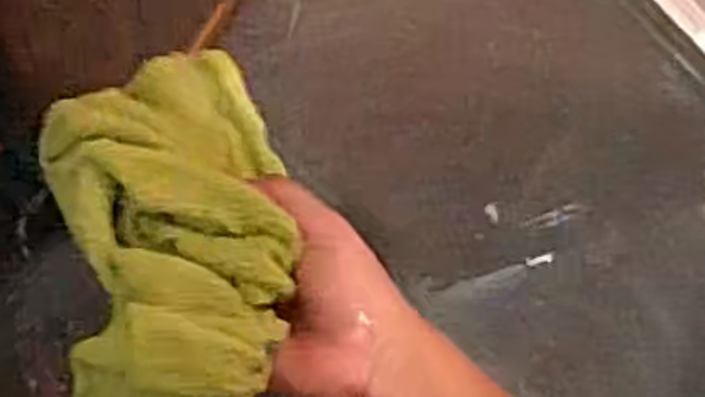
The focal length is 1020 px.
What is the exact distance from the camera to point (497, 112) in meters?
1.458

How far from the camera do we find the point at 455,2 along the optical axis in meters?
1.440

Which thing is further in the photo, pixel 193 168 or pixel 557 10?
pixel 557 10

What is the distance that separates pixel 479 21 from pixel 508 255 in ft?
1.096

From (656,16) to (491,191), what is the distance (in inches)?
12.80

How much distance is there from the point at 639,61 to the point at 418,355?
40.01 inches

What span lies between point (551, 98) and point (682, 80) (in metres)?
0.169

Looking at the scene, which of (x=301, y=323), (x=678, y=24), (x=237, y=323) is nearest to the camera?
(x=237, y=323)

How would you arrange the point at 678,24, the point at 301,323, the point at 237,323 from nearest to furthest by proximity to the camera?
the point at 237,323, the point at 301,323, the point at 678,24

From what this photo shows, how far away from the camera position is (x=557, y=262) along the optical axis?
4.740 ft

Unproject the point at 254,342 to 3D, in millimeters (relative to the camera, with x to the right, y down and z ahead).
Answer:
(-39, 57, 398)

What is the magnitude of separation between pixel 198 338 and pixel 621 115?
1.088m

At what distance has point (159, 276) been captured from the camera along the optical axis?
40.1 cm

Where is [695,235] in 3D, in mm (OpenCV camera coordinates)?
(442, 49, 1350)

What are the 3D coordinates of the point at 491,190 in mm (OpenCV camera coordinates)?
(199, -11, 1485)

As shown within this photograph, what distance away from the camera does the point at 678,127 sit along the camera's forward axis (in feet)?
4.428

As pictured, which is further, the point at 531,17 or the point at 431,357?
the point at 531,17

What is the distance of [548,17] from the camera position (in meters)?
1.399

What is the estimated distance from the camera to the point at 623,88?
4.484ft

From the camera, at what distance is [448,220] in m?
1.505

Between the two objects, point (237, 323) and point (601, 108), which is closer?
point (237, 323)

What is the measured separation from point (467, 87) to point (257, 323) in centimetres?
109.7

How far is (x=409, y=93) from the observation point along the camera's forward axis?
4.886ft
